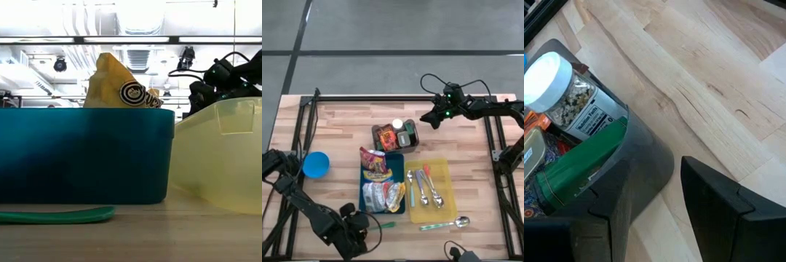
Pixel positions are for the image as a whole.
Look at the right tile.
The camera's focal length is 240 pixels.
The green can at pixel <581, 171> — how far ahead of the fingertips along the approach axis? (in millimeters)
approximately 37 millimeters
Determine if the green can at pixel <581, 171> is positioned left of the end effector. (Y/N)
Y
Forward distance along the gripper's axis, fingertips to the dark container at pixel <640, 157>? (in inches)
approximately 1.8 inches
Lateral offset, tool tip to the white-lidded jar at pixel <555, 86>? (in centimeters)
left 6.7 centimeters
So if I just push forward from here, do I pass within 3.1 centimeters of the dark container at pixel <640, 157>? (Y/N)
Y
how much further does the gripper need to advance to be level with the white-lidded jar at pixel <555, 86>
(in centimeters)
approximately 6.4 centimeters
